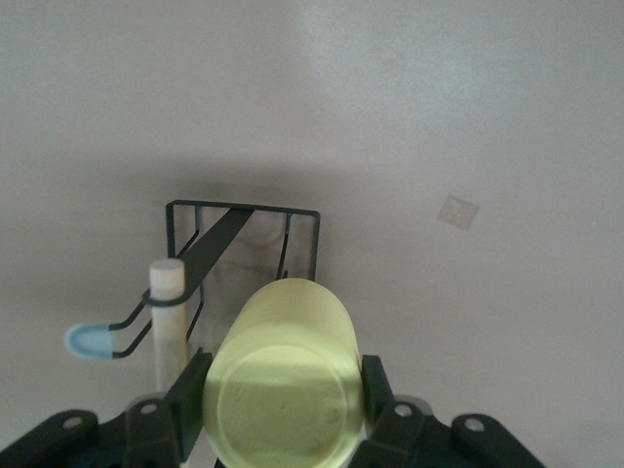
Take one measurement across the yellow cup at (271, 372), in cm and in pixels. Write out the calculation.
Real size ≈ 5.5 cm
Endpoints: (208, 372), (360, 372)
Size in the image = 360 - 208 = 152 px
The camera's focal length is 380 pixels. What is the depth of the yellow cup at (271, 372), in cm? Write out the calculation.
Distance from the camera = focal length * real size / size in the image = 380 * 5.5 / 152 = 13.8 cm
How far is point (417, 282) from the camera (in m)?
0.336
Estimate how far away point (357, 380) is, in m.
0.135
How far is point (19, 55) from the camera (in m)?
0.290
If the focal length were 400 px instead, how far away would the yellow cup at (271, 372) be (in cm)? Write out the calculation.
Distance from the camera = focal length * real size / size in the image = 400 * 5.5 / 152 = 14.5 cm
